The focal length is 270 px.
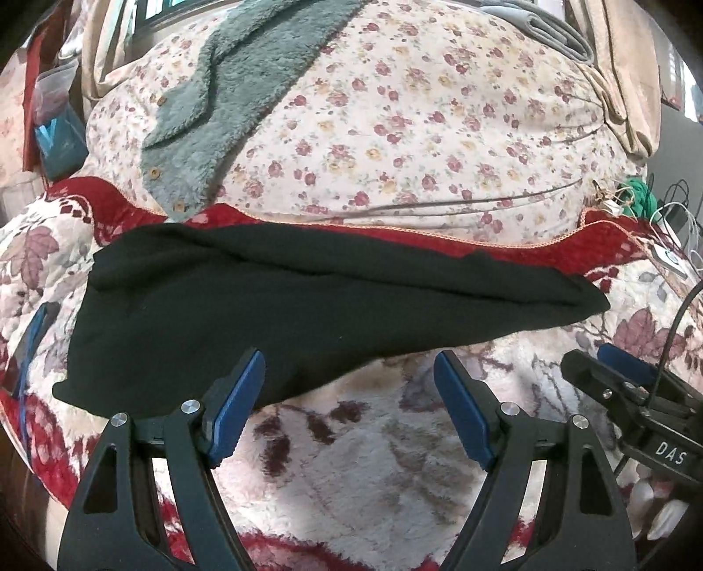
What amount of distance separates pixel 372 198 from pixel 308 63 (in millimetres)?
307

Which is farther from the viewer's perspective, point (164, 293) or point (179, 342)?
point (164, 293)

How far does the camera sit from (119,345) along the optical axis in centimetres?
17.4

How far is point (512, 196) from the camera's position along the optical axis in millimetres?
402

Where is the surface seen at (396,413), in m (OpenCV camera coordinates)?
(0.032, 0.085, 0.167)

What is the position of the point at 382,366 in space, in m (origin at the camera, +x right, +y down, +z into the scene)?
(0.026, 0.061, 0.199)

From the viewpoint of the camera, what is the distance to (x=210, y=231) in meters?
0.289

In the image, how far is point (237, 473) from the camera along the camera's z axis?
129 mm

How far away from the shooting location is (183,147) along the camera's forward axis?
0.410 m

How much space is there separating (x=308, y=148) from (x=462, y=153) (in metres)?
0.272

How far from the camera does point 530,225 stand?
415 millimetres

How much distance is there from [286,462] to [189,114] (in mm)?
583

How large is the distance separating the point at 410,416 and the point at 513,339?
13.8cm

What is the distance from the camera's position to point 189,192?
1.385 feet

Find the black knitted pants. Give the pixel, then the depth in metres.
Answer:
(307, 316), 0.223 metres

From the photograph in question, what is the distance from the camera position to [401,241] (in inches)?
15.74

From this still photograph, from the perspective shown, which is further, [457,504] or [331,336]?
[331,336]

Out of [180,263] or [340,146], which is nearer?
[180,263]

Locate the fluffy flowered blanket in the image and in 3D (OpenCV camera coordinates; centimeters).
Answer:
[374, 460], at (1.6, 10.8, 14.2)
